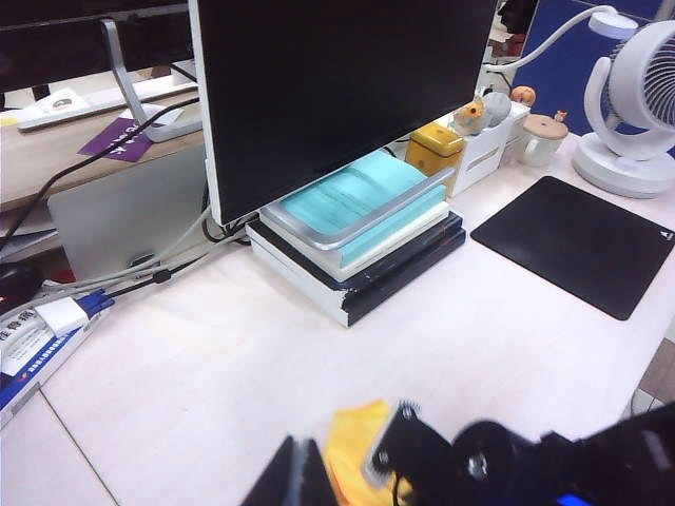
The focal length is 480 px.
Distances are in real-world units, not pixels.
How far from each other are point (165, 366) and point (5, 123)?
0.460 metres

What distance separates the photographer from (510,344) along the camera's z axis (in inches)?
26.07

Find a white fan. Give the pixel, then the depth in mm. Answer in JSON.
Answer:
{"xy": [638, 105], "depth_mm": 884}

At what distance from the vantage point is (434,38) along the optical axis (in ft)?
2.097

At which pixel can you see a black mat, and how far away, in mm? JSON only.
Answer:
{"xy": [580, 244], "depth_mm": 849}

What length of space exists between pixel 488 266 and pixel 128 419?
1.844 ft

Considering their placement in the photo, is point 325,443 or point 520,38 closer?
point 325,443

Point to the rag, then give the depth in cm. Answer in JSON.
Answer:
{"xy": [352, 449], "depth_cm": 51.2}

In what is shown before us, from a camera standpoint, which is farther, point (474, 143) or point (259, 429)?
point (474, 143)

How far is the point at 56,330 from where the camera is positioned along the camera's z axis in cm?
56.6

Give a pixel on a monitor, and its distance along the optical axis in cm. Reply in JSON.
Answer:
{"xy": [338, 85], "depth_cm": 54.0}

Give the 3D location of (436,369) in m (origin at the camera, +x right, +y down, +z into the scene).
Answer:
(0.115, 0.149, 0.617)

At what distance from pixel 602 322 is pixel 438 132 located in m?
0.403

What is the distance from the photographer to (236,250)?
2.481 feet

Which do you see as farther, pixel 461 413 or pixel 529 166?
pixel 529 166

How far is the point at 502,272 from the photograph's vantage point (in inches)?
30.58

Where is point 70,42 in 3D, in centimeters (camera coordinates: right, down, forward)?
(-36.3, -27.8, 63.1)

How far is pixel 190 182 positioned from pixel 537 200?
65.4 centimetres

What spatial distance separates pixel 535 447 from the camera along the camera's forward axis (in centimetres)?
30.5

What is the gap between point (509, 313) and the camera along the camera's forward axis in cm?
70.6

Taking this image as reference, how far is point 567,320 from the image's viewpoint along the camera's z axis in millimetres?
705
